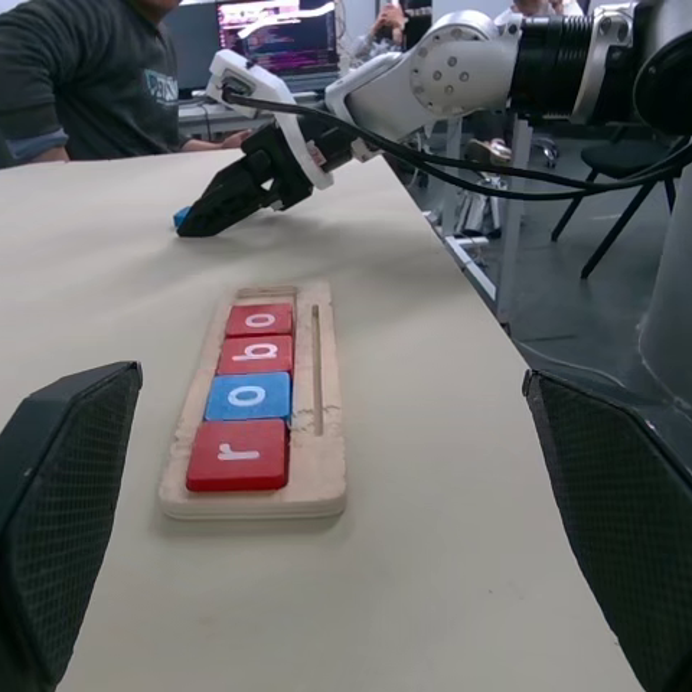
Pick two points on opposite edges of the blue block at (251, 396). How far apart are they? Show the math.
Actual size ≈ 3.1 cm
Edges: (209, 396), (290, 396)
Apparent size = 290 − 209 = 81 px
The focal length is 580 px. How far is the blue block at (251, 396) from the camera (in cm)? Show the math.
Depth = focal length × actual size / apparent size = 580 × 3.1 / 81 = 22.2 cm
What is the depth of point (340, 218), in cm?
43.8
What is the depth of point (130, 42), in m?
1.040
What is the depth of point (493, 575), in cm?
15.1
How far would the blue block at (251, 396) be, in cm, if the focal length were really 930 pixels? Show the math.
Depth = focal length × actual size / apparent size = 930 × 3.1 / 81 = 35.6 cm
